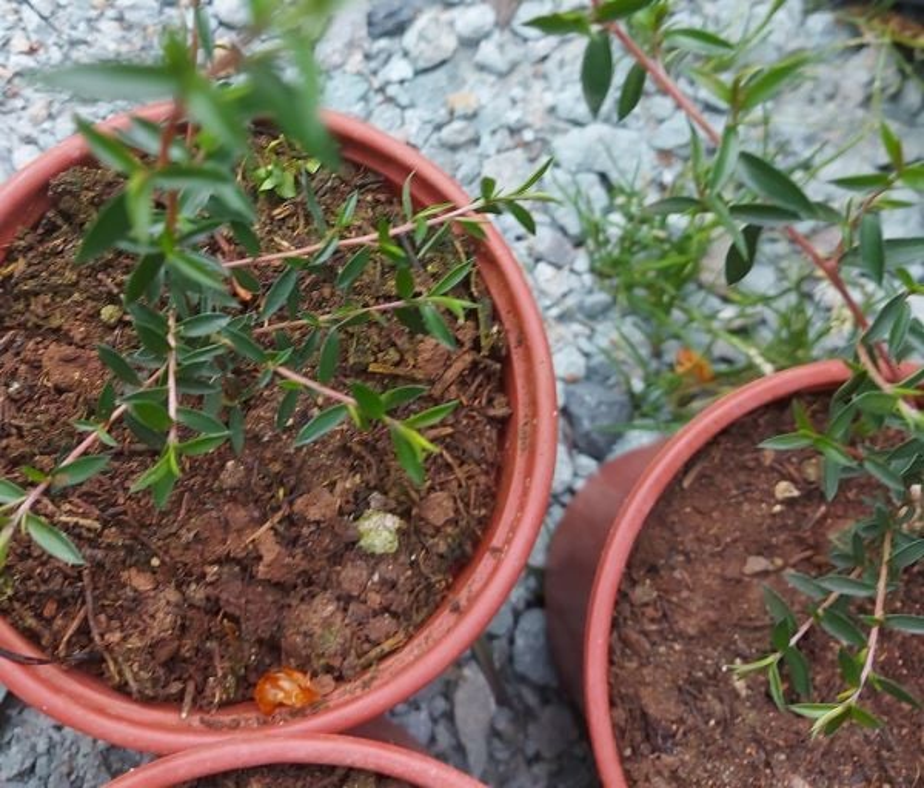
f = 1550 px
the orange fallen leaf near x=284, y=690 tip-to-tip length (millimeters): 18
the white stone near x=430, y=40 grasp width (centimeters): 2.2
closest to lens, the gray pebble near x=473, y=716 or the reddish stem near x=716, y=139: reddish stem
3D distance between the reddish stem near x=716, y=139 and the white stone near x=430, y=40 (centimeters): 24.5
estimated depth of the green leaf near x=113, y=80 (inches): 13.0
